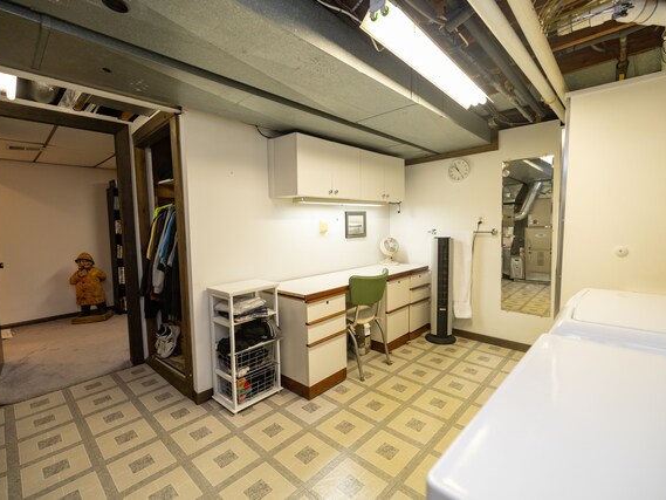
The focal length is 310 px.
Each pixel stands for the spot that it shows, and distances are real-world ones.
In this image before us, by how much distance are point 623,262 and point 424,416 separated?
5.20 feet

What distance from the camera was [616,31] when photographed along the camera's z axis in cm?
176

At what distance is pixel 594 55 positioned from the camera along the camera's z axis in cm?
217

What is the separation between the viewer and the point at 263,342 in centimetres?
246

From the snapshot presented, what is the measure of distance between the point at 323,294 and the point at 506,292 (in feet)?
7.34

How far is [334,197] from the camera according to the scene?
3112mm

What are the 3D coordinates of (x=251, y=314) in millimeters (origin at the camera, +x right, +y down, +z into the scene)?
(-639, 503, 2435)

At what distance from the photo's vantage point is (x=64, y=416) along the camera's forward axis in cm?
236

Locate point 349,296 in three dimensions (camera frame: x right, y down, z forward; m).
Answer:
(0.15, 0.42, 2.76)

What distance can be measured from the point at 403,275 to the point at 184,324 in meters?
2.22

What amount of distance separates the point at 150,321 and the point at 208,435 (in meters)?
1.54

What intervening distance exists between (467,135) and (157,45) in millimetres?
2676

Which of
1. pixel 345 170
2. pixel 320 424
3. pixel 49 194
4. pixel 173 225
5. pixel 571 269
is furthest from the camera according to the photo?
pixel 49 194

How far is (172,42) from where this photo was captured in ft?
4.73

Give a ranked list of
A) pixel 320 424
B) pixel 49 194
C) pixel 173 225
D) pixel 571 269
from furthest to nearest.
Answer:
pixel 49 194
pixel 173 225
pixel 320 424
pixel 571 269

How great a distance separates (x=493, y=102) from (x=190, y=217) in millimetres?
2794

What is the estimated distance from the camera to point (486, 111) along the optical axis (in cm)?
308

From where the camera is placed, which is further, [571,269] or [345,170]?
[345,170]

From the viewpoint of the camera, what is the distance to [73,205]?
4910 mm

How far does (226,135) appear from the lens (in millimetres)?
2590

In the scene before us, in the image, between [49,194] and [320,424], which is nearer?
[320,424]

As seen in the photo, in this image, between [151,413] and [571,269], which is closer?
[571,269]

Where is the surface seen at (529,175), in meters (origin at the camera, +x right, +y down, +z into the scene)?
(2.09, -0.80, 3.27)
